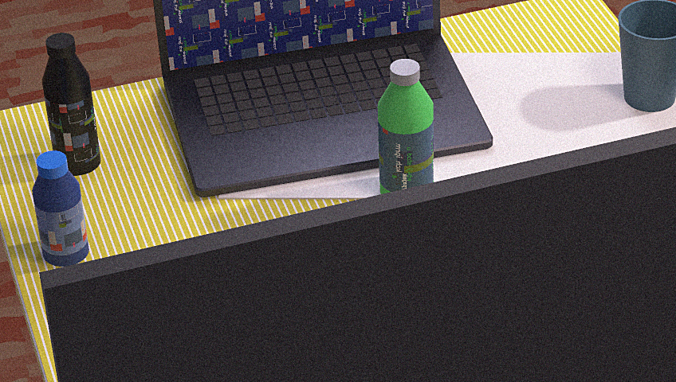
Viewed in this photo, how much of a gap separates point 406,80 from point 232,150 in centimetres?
24.6

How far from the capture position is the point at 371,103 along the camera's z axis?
2.158m

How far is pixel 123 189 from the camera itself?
207.7 centimetres

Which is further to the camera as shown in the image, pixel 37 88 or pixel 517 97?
pixel 37 88

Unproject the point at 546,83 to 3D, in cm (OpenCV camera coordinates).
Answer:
(23.7, -12.3, 220.0)

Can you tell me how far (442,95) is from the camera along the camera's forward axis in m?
2.167

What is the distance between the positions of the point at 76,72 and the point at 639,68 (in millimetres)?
609

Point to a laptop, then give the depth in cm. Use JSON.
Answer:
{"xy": [300, 86], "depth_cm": 218.9}

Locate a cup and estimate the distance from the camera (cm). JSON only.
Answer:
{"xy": [648, 54], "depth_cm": 209.2}

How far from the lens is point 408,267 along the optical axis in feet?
4.994

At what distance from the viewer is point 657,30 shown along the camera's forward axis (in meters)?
2.154

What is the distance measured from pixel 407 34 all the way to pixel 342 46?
0.258 ft

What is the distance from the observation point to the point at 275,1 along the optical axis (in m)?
2.195

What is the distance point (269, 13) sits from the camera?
2.201m

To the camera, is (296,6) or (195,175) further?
(296,6)

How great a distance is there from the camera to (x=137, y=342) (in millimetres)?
1480

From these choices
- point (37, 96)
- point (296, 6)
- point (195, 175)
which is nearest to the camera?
point (195, 175)

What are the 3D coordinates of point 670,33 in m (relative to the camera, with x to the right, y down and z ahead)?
(0.369, -0.175, 2.148)

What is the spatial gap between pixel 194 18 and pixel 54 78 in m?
0.221
